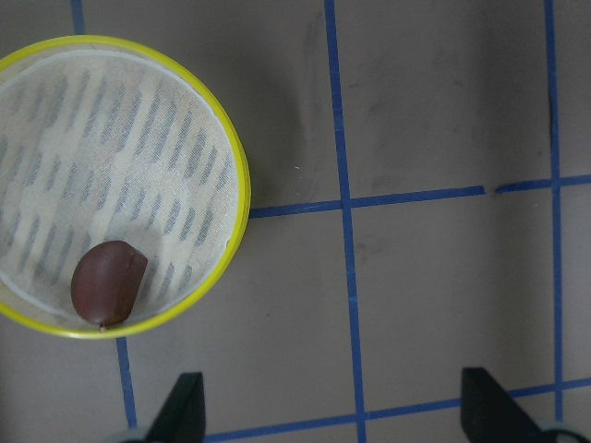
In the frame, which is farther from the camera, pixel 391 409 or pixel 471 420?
pixel 391 409

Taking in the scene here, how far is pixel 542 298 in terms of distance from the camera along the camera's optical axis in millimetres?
483

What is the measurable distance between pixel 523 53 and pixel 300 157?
0.26 meters

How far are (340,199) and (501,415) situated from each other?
338 millimetres

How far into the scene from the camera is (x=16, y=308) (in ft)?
1.04

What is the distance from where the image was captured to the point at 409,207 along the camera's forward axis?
0.46 meters

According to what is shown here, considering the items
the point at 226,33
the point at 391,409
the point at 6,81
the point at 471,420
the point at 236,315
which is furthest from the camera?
the point at 391,409

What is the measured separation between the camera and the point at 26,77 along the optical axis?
30.6cm

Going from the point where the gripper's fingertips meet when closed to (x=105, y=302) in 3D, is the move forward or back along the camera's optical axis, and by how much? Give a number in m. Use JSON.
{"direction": "forward", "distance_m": 0.144}

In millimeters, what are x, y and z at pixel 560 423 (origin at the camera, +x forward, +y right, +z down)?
(501, 308, 242)

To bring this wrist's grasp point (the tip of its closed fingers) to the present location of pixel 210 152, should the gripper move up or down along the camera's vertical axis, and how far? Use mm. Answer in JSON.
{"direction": "up", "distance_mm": 113}

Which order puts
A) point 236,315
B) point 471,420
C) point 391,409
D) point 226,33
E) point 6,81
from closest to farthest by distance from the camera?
1. point 471,420
2. point 6,81
3. point 226,33
4. point 236,315
5. point 391,409

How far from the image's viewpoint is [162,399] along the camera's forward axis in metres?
0.45

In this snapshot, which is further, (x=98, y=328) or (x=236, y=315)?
(x=236, y=315)

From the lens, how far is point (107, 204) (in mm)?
339

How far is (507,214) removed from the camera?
468mm

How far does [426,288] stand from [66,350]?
38.0cm

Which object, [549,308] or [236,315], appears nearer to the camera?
[236,315]

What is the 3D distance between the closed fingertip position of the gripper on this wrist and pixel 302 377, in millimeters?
321

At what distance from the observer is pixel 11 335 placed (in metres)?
0.42

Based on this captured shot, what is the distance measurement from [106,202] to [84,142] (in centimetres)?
4.9

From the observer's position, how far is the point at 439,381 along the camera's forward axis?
479 millimetres

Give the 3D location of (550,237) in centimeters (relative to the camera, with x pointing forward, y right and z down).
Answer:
(47.6, 28.0, 2.1)

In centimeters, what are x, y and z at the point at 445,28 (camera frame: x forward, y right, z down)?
(44.0, 14.9, -19.7)

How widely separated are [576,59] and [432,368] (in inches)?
14.68

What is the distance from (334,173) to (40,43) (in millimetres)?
273

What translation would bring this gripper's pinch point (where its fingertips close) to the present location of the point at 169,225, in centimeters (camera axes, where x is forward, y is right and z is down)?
(18.5, -11.7, -5.4)
